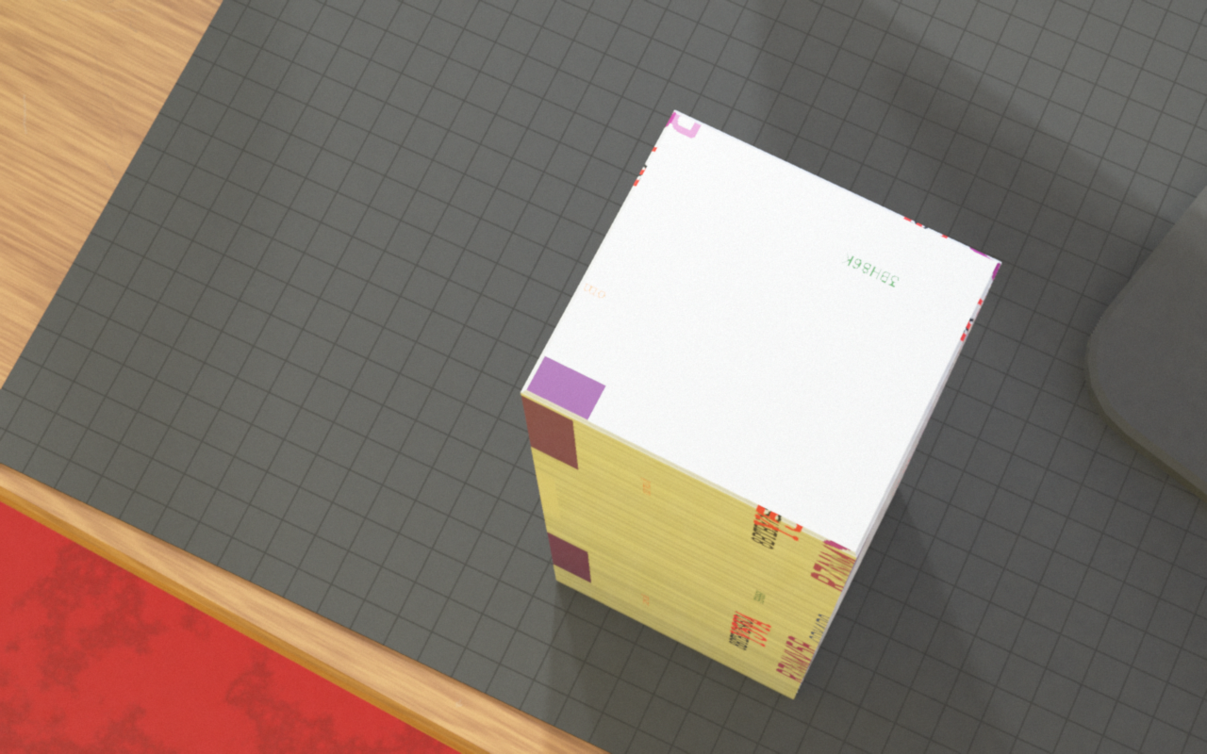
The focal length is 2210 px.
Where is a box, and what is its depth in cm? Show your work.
Pixel: (741, 397)
Endpoints: (562, 316), (899, 481)
Size in pixels = √((899 - 562)² + (481 - 316)²) = 375 px
Physical size ≈ 7.4 cm
Depth = focal length · physical size / size in pixels = 2210 · 7.4 / 375 = 43.6 cm
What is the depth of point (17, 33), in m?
0.669
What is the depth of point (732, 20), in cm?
66.4
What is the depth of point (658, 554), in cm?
51.5
